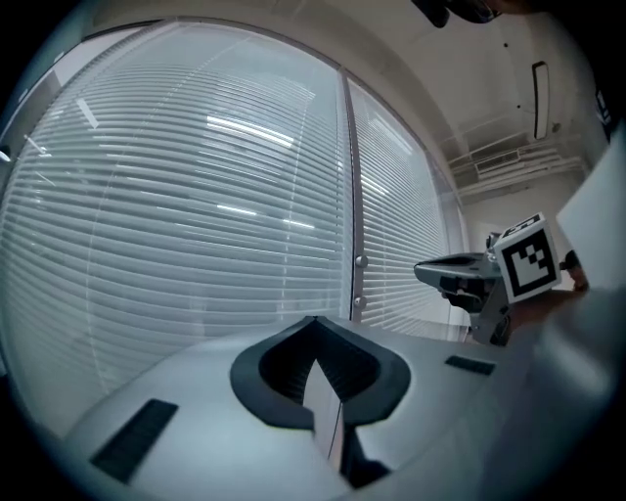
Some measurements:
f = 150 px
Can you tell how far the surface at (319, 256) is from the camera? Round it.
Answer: The surface at (319, 256) is at a depth of 31 cm.
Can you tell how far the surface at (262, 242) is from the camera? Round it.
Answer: The surface at (262, 242) is at a depth of 25 cm.
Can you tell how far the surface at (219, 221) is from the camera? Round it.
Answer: The surface at (219, 221) is at a depth of 22 cm.
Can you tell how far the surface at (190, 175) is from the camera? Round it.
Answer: The surface at (190, 175) is at a depth of 19 cm.
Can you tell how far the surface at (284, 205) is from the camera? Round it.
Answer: The surface at (284, 205) is at a depth of 28 cm.
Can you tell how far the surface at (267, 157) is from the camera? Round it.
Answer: The surface at (267, 157) is at a depth of 26 cm.
